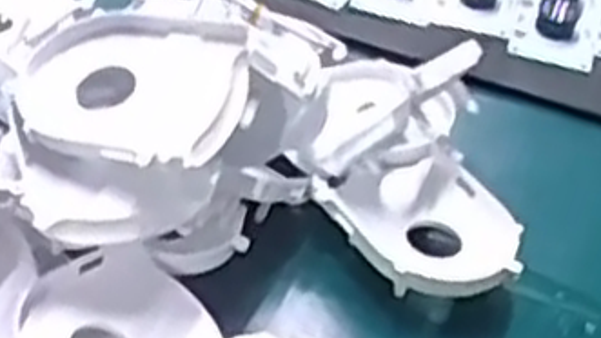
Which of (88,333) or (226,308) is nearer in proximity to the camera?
(88,333)

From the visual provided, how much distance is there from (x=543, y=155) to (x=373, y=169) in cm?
9.1

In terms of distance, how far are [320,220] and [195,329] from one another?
9.4cm

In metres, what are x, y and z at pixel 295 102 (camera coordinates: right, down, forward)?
(-0.002, -0.026, 0.475)

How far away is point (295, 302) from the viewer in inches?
20.08

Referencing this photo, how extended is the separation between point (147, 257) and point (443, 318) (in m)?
0.123

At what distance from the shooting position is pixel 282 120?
1.565 feet

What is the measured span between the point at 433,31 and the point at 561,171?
12.2 centimetres

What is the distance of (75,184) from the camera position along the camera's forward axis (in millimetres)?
430

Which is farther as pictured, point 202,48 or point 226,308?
point 226,308

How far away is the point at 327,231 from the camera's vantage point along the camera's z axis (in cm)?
51.8

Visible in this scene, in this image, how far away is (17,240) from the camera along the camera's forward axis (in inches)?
16.83

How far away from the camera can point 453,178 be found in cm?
54.3

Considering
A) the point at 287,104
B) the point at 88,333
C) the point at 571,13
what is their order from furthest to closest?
the point at 571,13 → the point at 287,104 → the point at 88,333

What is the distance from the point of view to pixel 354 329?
50.1 centimetres

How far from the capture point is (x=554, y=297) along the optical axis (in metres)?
0.525

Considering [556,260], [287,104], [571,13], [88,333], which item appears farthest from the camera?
[571,13]

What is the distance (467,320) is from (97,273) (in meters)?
0.152

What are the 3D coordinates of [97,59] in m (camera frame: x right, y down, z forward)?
(-0.077, -0.042, 0.452)

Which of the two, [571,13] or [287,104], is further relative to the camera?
[571,13]

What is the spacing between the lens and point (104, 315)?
0.436 metres

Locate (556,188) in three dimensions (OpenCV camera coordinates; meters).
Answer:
(0.114, 0.008, 0.563)

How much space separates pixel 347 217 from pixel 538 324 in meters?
0.088
